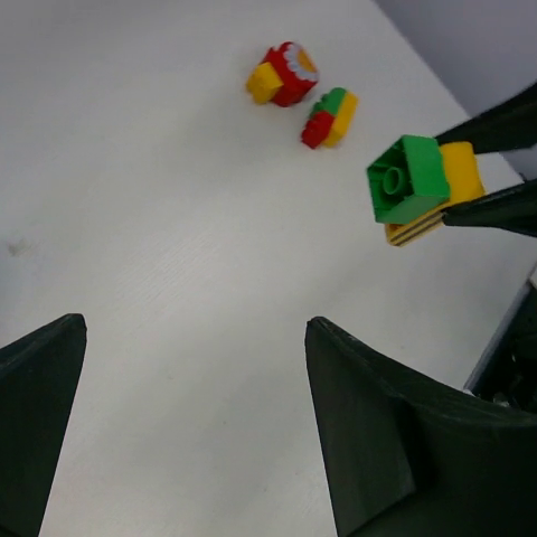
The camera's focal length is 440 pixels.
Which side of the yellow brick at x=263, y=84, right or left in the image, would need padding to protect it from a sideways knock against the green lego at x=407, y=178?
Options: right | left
right
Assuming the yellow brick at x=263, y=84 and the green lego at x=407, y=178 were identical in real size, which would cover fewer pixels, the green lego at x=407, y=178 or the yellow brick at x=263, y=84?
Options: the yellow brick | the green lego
the yellow brick
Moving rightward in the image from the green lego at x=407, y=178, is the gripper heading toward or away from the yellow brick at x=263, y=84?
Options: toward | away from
away from
